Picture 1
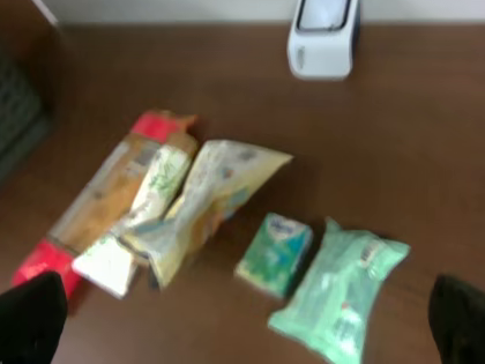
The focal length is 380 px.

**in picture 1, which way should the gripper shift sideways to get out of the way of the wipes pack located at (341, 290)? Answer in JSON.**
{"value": "left"}

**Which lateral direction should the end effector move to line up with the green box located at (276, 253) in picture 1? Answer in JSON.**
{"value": "right"}

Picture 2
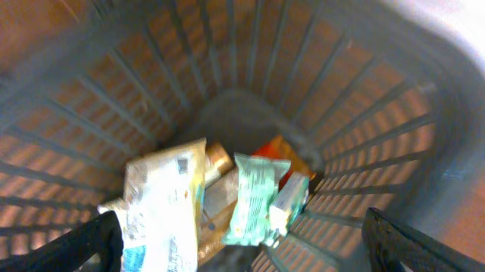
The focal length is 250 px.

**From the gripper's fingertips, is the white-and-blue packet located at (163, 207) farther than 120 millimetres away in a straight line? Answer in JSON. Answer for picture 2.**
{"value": true}

